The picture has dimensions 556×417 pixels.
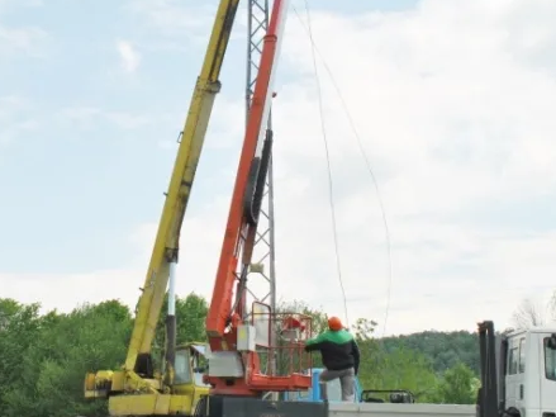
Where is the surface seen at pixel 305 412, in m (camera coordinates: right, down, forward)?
(0.38, 2.90, 13.81)

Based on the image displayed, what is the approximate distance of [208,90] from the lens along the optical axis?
787 inches

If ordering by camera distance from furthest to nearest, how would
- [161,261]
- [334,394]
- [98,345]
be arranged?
[98,345]
[161,261]
[334,394]

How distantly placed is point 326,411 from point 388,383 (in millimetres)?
20938

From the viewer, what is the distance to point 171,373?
19.7 m

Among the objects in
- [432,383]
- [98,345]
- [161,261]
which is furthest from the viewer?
[98,345]

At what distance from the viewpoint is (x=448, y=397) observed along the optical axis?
103 feet

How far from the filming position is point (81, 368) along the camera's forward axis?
1954 inches

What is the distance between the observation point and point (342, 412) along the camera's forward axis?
1378 cm

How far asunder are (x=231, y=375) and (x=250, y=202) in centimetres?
301

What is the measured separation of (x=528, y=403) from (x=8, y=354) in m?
54.0

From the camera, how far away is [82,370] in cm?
4940

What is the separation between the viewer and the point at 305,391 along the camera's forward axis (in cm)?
1629

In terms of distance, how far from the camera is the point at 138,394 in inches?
762

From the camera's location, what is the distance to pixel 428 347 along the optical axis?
4741 centimetres

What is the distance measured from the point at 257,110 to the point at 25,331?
173 feet

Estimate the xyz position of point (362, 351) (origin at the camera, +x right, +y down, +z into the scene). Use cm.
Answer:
(306, 523, 3564)

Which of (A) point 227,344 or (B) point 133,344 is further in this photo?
(B) point 133,344

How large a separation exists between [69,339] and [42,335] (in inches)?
278

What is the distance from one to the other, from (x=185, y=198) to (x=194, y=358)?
129 inches

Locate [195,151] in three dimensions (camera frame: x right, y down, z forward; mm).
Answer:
(-1735, -1199, 19927)

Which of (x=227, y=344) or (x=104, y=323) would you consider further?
(x=104, y=323)

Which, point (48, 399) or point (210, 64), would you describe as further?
point (48, 399)
